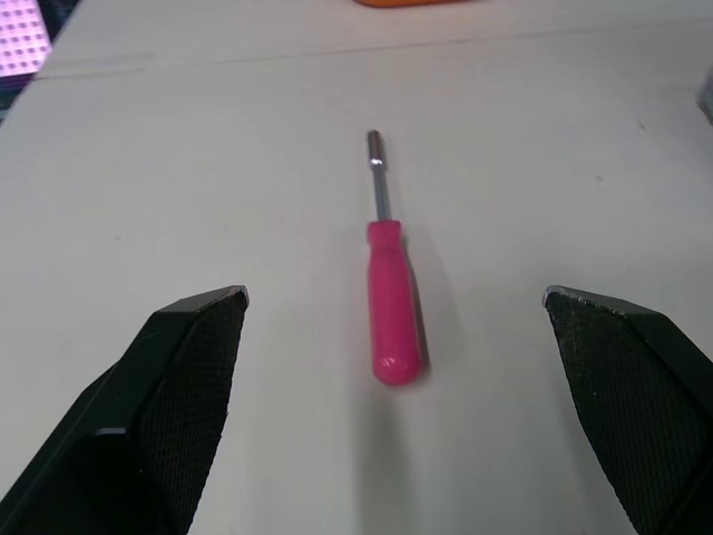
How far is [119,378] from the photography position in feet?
0.20

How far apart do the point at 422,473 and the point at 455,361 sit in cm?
4.7

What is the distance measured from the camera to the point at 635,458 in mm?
70

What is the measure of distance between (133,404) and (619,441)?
0.252 feet

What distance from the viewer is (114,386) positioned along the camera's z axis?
61mm

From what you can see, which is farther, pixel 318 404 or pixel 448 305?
pixel 448 305

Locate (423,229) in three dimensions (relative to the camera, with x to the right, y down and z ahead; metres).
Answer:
(0.035, -0.020, 0.232)

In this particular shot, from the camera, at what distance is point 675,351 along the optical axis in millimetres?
66

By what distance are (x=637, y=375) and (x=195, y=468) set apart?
7.2 cm

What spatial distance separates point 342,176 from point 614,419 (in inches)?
8.33

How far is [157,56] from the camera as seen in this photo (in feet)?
1.27

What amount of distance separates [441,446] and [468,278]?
0.263 feet

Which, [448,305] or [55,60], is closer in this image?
[448,305]

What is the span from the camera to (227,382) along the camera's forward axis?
0.290 feet

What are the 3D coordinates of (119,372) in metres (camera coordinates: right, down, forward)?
(-0.034, 0.015, 0.063)

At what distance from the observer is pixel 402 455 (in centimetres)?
16.5

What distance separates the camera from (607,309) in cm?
7.9

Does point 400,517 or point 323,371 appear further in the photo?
point 323,371

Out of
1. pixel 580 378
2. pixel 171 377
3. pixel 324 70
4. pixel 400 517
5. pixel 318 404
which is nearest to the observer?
pixel 171 377

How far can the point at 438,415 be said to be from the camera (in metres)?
0.17

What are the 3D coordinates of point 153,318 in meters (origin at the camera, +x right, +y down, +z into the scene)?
(-0.034, 0.009, 0.073)

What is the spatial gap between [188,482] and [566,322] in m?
0.08

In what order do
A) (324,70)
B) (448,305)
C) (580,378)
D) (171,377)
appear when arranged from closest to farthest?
(171,377) < (580,378) < (448,305) < (324,70)
